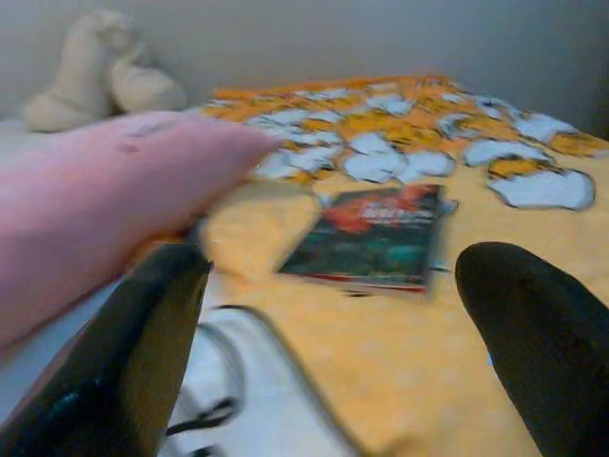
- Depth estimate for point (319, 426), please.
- 229 mm
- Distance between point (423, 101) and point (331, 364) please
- 895 mm
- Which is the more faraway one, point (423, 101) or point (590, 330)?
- point (423, 101)
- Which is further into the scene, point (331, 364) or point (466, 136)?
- point (466, 136)
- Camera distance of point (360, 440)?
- 215 mm
